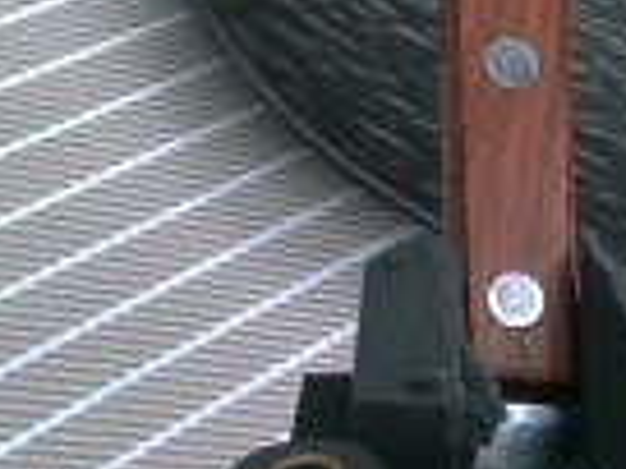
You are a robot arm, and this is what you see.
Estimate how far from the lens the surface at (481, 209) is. Roughly 10.3 cm from the viewpoint.
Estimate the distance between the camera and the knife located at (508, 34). Around 10.9 cm.
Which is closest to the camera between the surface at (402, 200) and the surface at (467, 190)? The surface at (467, 190) is closest.
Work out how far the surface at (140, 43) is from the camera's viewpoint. It's about 21.8 cm away.
